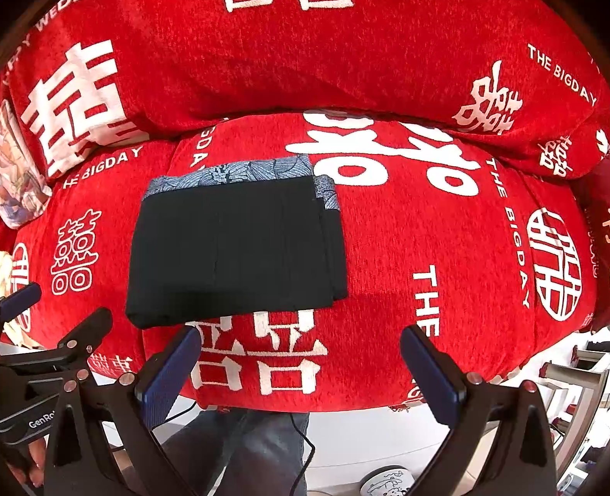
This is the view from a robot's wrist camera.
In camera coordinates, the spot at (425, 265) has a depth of 12.8 inches.
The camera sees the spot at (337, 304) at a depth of 12.2 inches.
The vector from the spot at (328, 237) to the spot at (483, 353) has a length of 13.6 inches.
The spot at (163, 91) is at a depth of 12.4 inches.
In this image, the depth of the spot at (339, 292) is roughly 10.7 inches.
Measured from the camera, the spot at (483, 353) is 11.6 inches away.
